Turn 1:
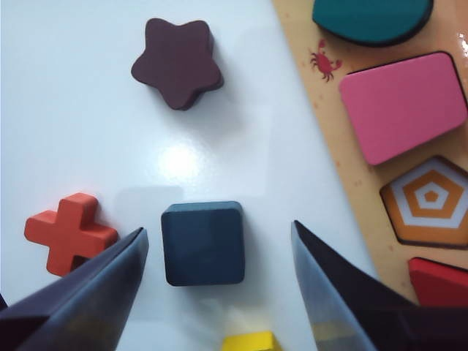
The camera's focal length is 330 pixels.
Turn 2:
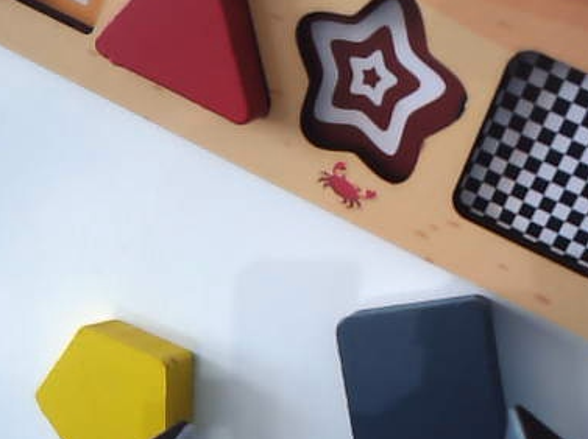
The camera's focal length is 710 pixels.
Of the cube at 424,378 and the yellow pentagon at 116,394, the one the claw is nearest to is the cube.
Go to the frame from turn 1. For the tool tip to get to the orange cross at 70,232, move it 0.060 m left, 0.001 m up and 0.000 m back.
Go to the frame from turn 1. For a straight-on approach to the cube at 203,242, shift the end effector 0.006 m left and 0.002 m down.
